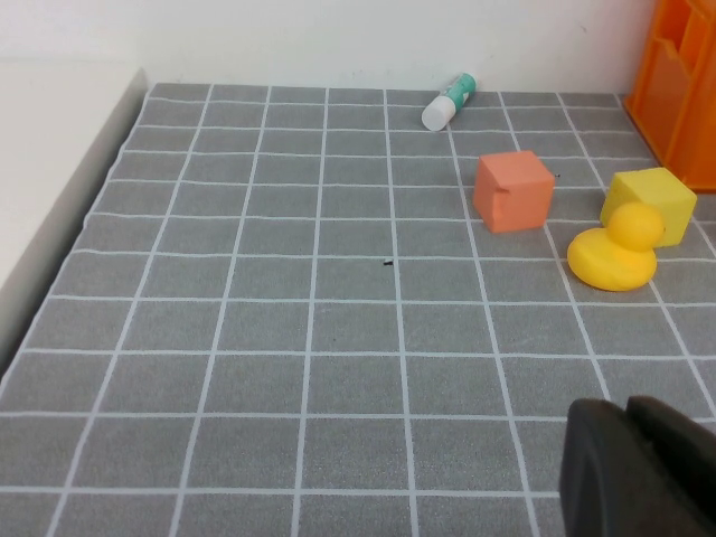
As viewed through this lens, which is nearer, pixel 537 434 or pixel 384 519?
pixel 384 519

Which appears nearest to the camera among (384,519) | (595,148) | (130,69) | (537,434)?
(384,519)

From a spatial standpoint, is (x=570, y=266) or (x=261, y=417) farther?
(x=570, y=266)

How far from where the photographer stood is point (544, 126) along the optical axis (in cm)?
53.8

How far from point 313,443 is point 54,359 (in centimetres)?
14.2

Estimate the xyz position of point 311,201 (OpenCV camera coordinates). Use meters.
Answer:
(-0.028, -0.051, 0.453)

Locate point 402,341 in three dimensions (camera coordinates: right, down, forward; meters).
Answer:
(0.026, 0.034, 0.355)

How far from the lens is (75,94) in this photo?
1.735ft

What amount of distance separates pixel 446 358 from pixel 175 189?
22.8 cm

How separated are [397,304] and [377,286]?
0.018 m

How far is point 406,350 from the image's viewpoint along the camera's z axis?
0.351m

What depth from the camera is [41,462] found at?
29.7 cm

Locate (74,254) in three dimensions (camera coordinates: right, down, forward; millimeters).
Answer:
(-166, -14, 406)

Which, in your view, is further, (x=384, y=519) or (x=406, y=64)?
(x=406, y=64)

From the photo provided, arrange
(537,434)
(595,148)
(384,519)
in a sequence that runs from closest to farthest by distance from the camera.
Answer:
(384,519)
(537,434)
(595,148)

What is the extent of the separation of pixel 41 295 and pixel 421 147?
0.282 m

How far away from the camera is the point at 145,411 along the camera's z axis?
1.047 feet

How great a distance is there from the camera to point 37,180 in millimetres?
436

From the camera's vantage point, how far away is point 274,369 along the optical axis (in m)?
0.339

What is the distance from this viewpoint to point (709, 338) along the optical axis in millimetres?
362

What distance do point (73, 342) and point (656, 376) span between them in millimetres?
297

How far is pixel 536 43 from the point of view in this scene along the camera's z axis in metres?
0.557

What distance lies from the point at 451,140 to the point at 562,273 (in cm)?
16.5
